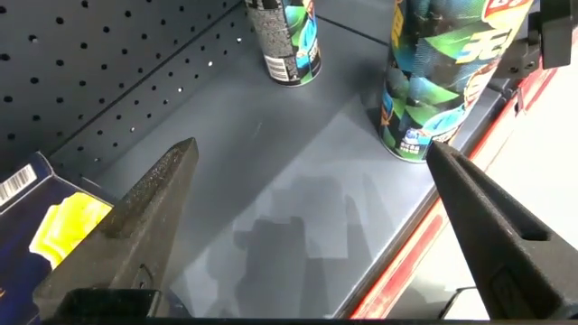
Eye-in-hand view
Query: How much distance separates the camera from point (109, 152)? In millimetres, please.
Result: 325 millimetres.
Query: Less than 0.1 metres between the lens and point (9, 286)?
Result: No.
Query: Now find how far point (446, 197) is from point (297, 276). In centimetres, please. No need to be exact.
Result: 16 centimetres.
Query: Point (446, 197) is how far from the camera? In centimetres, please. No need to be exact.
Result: 11 centimetres.
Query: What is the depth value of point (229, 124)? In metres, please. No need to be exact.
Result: 0.34 metres.
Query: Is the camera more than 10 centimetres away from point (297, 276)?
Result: Yes.
